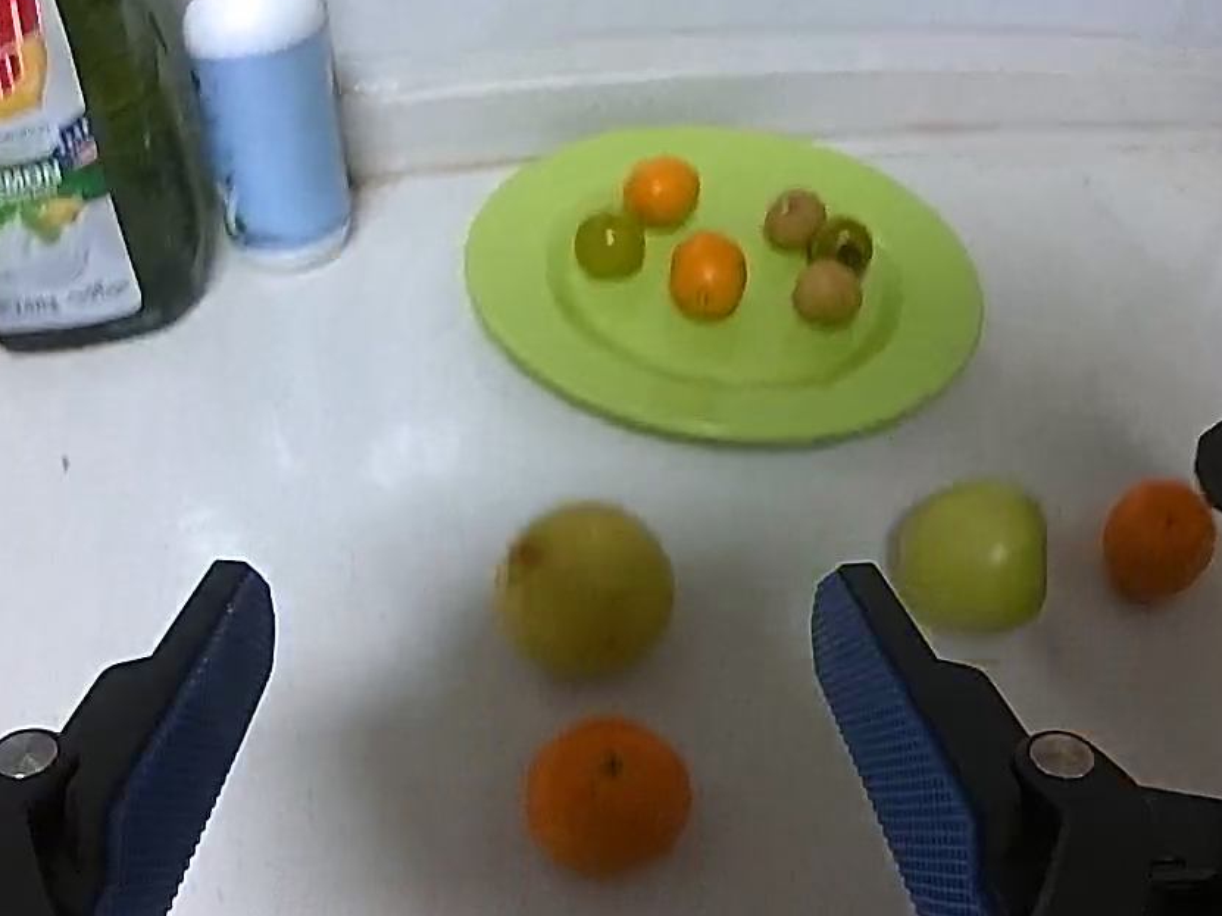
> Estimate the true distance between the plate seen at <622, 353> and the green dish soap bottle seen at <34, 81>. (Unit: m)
0.245 m
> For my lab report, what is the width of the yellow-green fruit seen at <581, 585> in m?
0.047 m
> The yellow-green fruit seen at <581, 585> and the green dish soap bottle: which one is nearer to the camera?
The yellow-green fruit
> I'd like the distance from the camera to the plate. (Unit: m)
0.345 m
